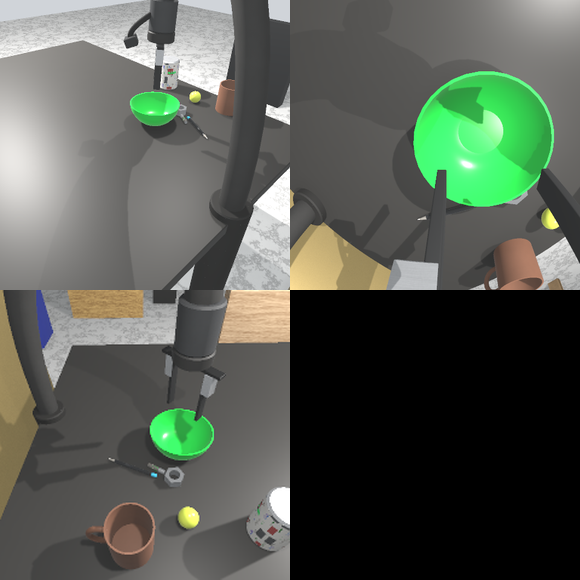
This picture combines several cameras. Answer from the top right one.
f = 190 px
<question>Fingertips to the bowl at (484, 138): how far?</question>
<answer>12.1 cm</answer>
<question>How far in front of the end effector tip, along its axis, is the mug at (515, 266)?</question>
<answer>4.8 cm</answer>
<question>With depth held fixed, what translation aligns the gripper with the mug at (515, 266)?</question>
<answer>7.7 cm to the right, 21.2 cm down</answer>
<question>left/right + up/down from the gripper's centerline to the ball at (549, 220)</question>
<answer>12.7 cm to the right, 13.6 cm down</answer>
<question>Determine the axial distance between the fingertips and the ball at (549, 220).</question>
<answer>8.2 cm</answer>
